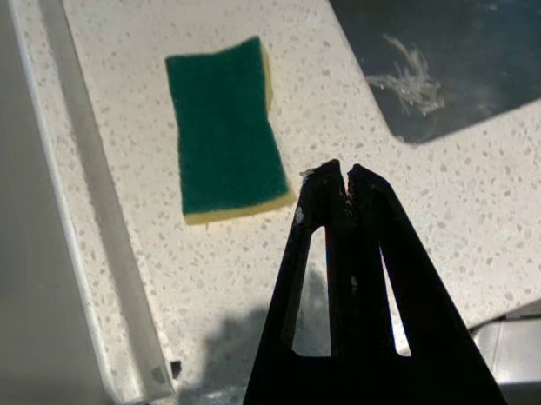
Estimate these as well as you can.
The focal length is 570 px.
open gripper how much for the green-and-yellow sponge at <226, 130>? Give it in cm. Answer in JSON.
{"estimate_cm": 5.2}
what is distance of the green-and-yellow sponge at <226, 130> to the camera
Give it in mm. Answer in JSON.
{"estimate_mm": 309}
